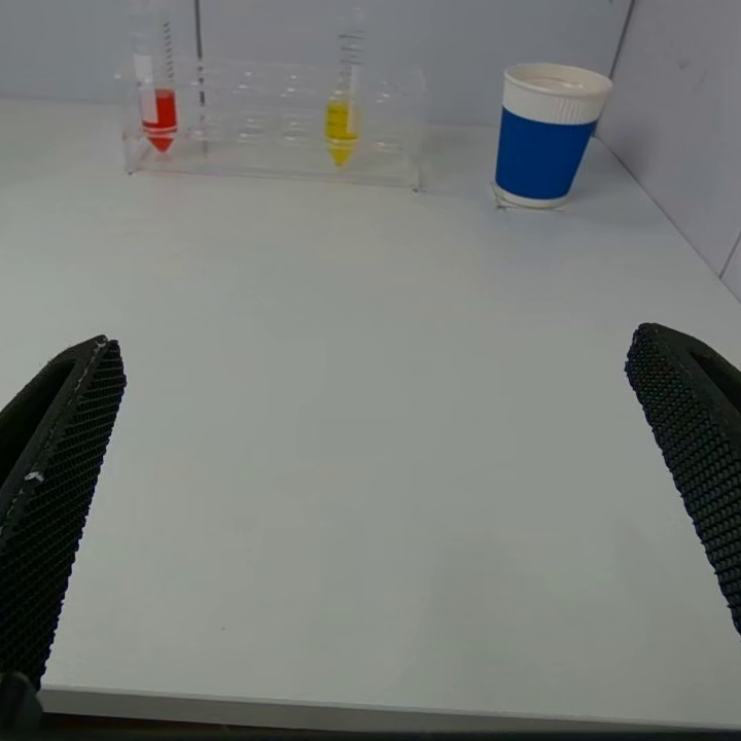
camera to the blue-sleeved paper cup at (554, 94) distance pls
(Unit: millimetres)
around 457 millimetres

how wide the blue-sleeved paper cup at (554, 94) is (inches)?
around 2.5 inches

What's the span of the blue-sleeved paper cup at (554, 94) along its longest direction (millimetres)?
around 109 millimetres

